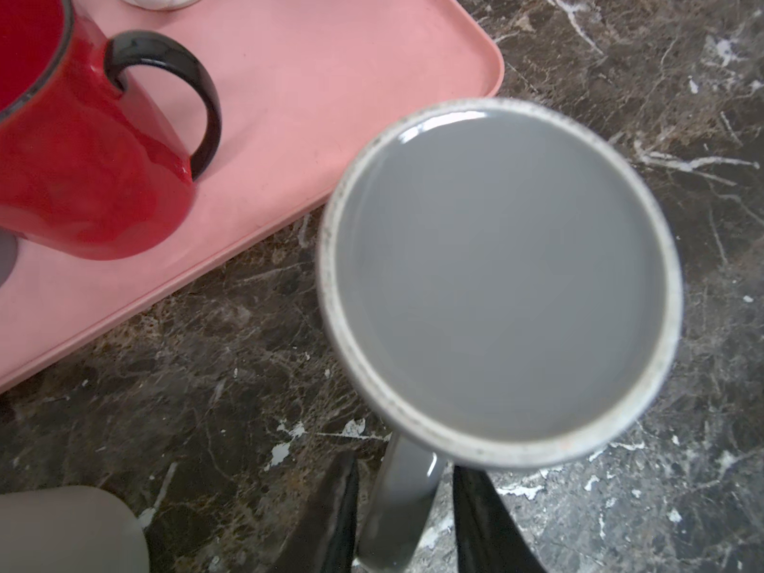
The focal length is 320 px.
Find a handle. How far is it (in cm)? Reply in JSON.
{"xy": [390, 552], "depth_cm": 8.5}
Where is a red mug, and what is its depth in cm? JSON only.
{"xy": [71, 165], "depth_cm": 11.9}
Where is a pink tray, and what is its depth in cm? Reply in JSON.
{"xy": [320, 70], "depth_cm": 21.8}
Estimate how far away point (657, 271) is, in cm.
6.6
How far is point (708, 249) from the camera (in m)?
0.20
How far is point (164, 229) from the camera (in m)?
0.17
